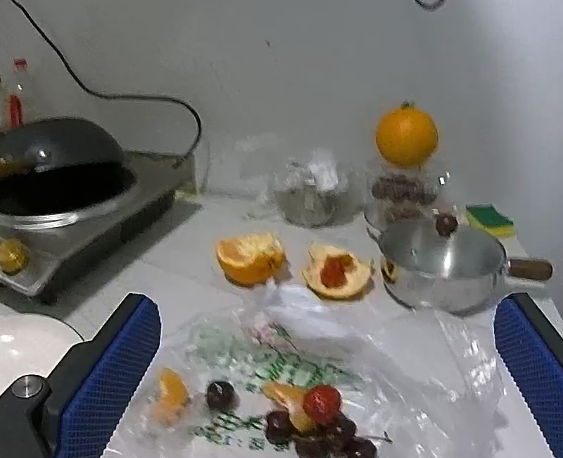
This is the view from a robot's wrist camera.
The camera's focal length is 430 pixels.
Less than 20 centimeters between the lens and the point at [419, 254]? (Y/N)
N
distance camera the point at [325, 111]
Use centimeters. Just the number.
75.9
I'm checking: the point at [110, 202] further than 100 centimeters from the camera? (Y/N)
N
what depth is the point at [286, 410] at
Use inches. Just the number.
14.1
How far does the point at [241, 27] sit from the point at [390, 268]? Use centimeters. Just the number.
50.7
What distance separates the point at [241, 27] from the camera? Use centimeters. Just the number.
73.0
